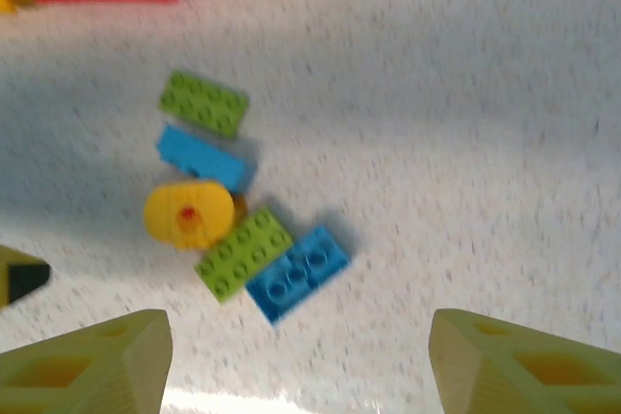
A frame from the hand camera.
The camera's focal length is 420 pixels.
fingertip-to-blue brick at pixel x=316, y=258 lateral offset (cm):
1.3 right
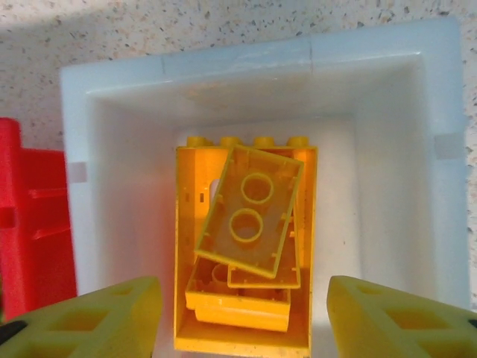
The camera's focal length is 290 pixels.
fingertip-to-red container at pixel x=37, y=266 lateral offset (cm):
7.5 left
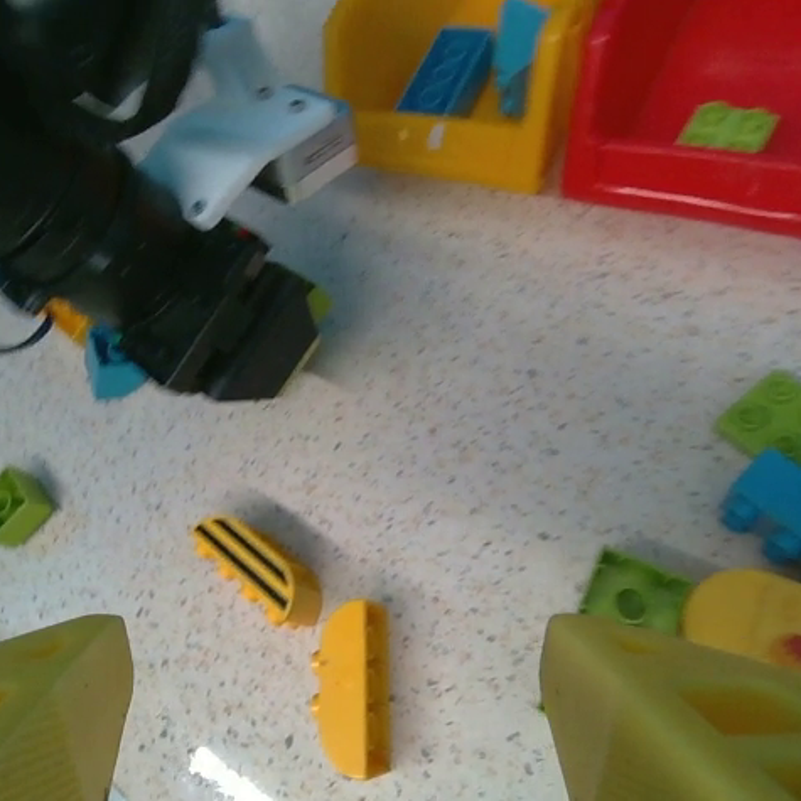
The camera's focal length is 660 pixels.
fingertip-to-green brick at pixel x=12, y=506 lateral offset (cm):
17.4 left
